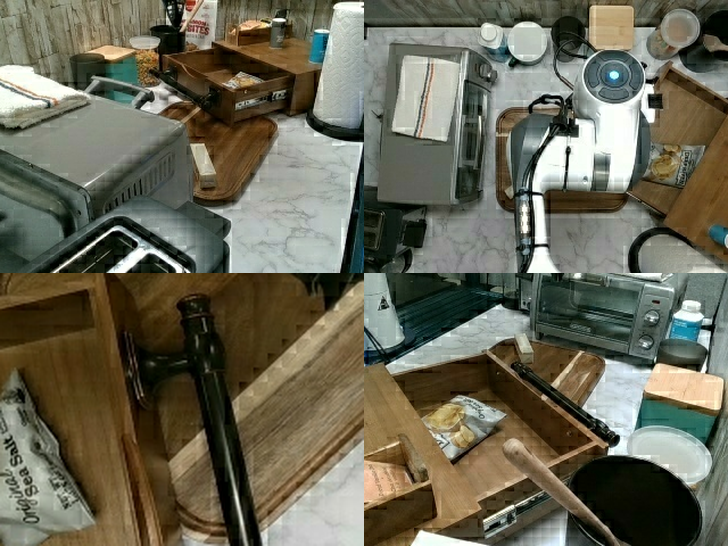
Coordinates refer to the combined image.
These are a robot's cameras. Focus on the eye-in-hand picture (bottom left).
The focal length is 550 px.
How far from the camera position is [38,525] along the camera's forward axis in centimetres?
39.8

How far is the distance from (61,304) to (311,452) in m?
0.215

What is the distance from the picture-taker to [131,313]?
41.6 centimetres

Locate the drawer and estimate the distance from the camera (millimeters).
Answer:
[82, 539], 426 millimeters

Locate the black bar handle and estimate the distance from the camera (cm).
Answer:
[221, 448], 36.2 cm

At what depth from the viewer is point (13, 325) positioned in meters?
0.402

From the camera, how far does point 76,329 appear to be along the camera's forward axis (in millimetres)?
432

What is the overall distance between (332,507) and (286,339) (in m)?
0.137

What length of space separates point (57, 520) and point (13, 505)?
3.2 centimetres

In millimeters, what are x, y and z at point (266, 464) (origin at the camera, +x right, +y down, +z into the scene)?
(66, 43, 427)

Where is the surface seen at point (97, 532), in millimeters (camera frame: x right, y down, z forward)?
(-64, 93, 425)

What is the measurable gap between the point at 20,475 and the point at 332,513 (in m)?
0.236

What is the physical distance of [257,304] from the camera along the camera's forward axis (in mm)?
437

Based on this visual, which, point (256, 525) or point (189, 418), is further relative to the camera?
point (189, 418)

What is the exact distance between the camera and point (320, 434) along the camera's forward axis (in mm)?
424

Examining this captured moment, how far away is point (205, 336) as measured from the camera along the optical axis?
1.219 ft

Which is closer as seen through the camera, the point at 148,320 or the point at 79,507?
the point at 79,507

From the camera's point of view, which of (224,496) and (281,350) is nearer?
(224,496)

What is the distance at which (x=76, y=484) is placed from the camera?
0.404m
